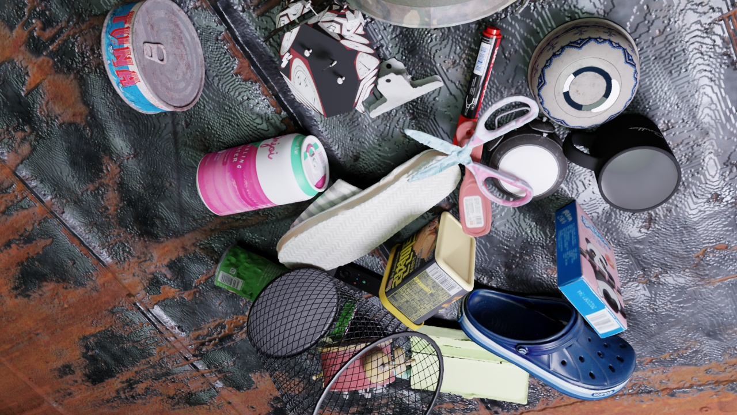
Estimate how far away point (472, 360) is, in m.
0.805
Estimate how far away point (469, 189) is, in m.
0.645
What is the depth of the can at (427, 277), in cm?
69.8
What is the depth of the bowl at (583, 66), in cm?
56.2
